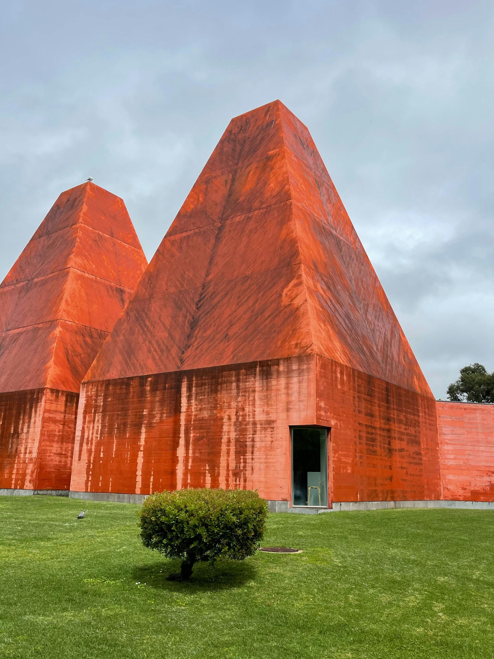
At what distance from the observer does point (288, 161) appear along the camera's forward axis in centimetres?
2486

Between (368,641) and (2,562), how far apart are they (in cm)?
639

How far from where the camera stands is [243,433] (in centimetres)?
1954

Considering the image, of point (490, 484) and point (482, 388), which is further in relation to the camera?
point (482, 388)

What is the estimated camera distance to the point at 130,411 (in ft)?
76.1

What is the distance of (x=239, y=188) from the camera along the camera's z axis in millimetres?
26187

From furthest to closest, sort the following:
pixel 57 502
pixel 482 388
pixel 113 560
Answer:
pixel 482 388 → pixel 57 502 → pixel 113 560

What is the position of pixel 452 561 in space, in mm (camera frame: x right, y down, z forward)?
(3837, 4311, 11020)

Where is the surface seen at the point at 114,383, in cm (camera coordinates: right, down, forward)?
(-546, 222, 2427)

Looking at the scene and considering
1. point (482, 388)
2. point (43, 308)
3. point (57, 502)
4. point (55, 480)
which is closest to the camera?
point (57, 502)

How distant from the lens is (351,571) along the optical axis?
10.1 meters

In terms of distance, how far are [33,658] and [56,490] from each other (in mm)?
21104

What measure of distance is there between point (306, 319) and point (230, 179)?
421 inches

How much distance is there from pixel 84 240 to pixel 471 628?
98.2 ft

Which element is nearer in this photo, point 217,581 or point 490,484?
point 217,581

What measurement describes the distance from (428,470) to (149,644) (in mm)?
21695

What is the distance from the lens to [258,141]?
27.3m

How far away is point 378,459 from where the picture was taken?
70.6 ft

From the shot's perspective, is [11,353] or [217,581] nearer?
[217,581]

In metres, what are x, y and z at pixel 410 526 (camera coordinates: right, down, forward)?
(4.21, 5.07, 15.20)

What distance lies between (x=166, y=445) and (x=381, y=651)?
15627 millimetres

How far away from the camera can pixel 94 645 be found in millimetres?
6377

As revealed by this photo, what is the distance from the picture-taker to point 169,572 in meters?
9.59
